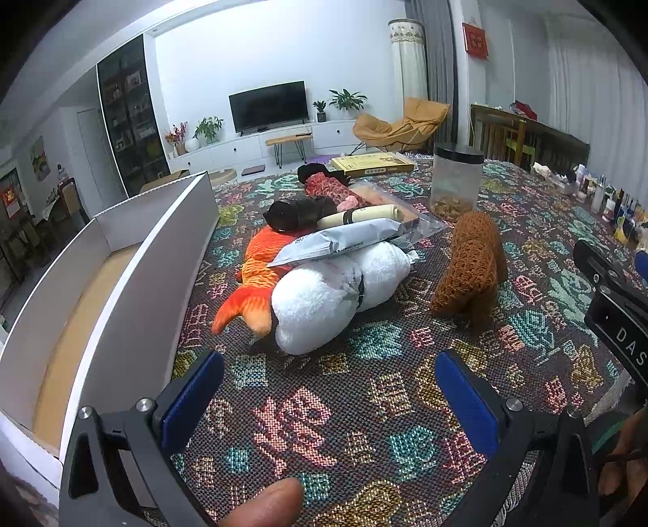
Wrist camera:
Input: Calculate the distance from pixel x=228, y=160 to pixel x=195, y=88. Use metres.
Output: Approx. 1.065 m.
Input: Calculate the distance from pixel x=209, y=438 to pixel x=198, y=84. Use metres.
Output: Approx. 3.284 m.
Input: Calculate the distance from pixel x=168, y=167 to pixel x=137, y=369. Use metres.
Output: Approx. 3.190 m.
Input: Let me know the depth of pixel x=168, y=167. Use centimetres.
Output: Approx. 236.8 cm.
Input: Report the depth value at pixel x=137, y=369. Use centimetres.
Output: Approx. 15.1 cm.
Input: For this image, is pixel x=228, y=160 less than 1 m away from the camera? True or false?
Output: False.
